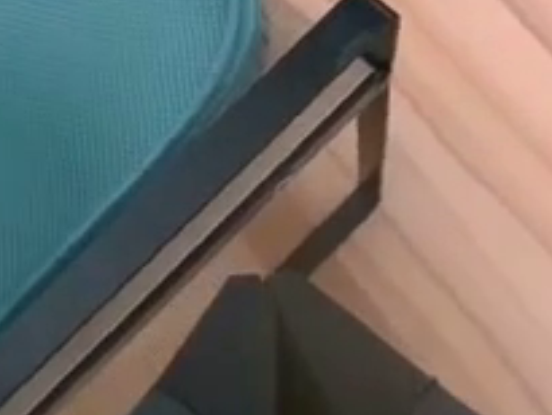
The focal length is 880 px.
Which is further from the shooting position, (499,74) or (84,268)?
(499,74)

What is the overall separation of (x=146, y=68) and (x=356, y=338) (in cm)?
10.5

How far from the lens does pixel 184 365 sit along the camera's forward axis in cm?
8.0

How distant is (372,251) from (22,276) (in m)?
0.190

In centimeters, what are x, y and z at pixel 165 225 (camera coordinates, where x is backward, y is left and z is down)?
(-17.0, 2.2, 0.3)

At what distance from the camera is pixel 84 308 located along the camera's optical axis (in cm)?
16.7

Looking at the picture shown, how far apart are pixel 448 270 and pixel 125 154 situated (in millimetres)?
191

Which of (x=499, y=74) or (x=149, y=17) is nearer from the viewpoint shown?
(x=149, y=17)

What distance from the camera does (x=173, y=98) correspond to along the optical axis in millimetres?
178

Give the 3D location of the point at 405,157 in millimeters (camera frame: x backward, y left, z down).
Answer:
(-352, -50, -20)

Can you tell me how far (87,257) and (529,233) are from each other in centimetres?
21.5

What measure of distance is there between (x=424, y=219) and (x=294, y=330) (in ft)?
0.856

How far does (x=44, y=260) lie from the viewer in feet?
0.575

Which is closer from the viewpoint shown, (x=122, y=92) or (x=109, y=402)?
(x=122, y=92)

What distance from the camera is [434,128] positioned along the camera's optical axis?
35.3cm

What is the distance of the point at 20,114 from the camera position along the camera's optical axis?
18.3cm

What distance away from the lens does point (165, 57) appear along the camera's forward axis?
17.9 cm

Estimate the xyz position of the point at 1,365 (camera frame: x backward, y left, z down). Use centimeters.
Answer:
(-16.6, 5.3, 3.0)

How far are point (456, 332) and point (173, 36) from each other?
0.640ft

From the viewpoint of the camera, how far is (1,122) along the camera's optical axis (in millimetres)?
183

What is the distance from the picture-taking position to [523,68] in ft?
1.164
